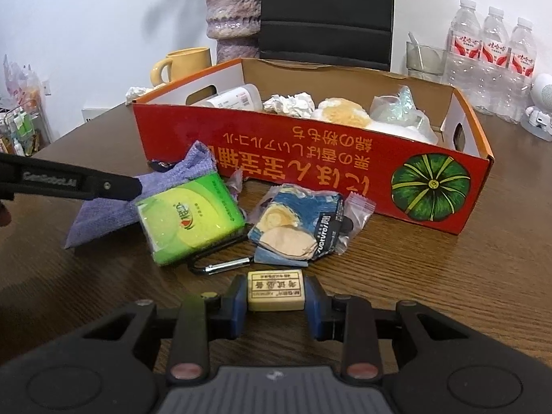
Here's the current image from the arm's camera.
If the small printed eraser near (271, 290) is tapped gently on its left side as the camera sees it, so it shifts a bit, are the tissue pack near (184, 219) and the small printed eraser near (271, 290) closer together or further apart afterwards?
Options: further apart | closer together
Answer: further apart
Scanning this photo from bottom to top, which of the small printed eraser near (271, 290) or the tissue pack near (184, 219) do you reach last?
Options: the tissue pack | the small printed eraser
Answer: the tissue pack
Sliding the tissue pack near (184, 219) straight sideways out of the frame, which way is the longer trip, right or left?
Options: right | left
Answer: right
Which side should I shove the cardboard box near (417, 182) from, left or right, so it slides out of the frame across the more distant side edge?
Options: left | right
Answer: right
